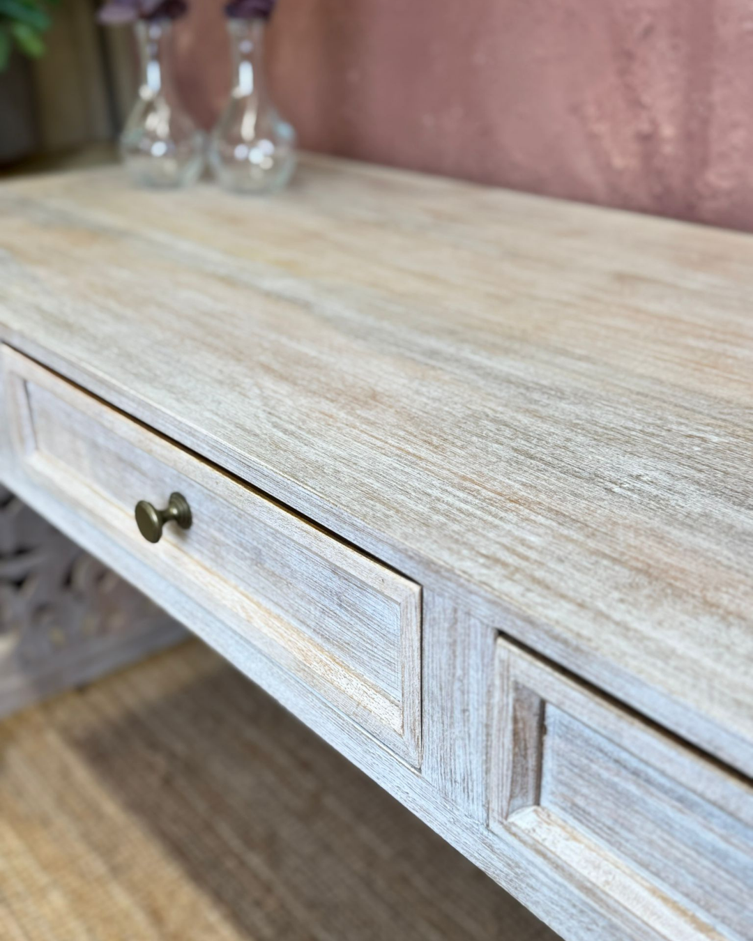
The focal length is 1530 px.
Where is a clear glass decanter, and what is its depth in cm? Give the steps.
Position in the image: (250, 121)
Edges: (247, 20), (254, 191)
Size in the image = √((254 - 247)² + (191 - 20)²) = 171 px
Physical size ≈ 14.5 cm
Distance = focal length × physical size / size in the image = 1530 × 14.5 / 171 = 129.7 cm
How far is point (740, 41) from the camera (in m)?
1.112
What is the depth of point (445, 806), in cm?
84.0
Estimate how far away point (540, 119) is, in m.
1.256
